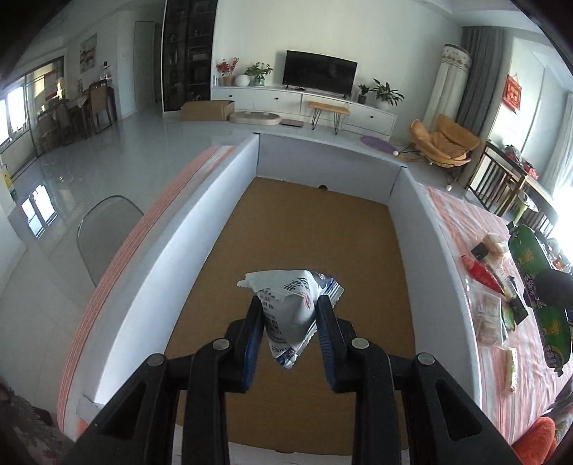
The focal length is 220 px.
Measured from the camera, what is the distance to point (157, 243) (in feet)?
0.597

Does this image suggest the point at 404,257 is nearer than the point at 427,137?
Yes

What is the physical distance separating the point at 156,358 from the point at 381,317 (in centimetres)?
27.0

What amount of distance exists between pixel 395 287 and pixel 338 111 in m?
2.424

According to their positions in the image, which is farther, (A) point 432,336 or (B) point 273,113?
(B) point 273,113

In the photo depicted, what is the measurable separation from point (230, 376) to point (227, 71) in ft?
10.443

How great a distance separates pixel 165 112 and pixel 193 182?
3138mm

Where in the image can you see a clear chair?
[103, 235]

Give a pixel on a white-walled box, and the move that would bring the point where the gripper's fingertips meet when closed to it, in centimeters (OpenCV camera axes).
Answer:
(229, 214), offset (-10.0, -8.7, 22.6)

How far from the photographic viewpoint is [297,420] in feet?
0.551

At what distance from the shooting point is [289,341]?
11.2 cm

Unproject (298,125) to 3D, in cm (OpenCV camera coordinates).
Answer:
(10.4, -140.8, 230.2)

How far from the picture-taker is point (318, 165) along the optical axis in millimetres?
405

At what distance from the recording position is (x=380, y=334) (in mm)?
248

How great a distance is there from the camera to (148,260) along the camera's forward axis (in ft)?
0.552

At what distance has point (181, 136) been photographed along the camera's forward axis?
1970mm

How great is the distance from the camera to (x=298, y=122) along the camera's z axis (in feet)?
7.830

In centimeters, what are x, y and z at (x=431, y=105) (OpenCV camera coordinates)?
(176.3, -174.4, 188.8)
